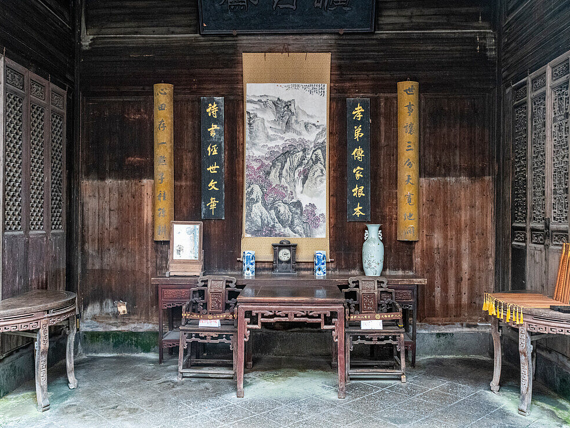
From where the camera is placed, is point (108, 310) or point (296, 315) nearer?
point (296, 315)

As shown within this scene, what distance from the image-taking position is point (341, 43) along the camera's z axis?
495 cm

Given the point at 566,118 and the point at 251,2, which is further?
the point at 251,2

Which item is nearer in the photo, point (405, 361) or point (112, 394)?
point (112, 394)

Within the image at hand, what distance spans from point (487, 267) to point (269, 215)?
92.9 inches

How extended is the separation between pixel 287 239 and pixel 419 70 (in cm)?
228

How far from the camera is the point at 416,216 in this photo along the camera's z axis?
476 centimetres

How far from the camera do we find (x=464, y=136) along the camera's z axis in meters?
4.91

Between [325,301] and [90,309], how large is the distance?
280 centimetres

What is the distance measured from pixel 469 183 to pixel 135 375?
3829 mm

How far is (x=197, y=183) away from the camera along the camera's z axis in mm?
4968

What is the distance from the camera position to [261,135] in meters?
4.92

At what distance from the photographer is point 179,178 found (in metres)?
4.98

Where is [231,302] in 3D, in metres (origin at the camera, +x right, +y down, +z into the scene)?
(-0.46, 0.77, 4.01)

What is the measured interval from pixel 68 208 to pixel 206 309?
74.8 inches

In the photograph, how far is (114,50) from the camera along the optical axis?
5.05 metres

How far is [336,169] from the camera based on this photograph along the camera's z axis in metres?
4.94

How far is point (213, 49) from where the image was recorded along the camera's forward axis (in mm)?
4991

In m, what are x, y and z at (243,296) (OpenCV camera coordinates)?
(-0.33, 0.66, 3.70)

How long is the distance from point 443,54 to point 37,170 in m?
4.23

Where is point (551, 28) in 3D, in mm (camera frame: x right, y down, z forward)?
(2242, -1563, 3893)
